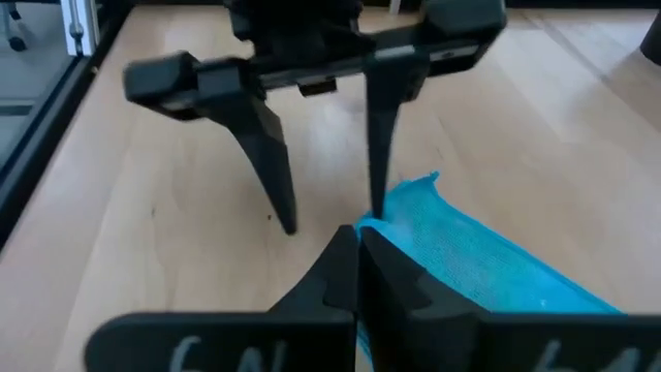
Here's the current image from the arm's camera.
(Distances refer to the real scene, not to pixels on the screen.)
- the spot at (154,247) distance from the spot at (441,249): 6.3 inches
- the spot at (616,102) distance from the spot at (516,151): 5.3 inches
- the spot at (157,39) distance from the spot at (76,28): 2.5 inches
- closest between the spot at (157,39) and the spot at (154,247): the spot at (154,247)
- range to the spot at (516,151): 9.9 inches
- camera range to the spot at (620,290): 7.3 inches
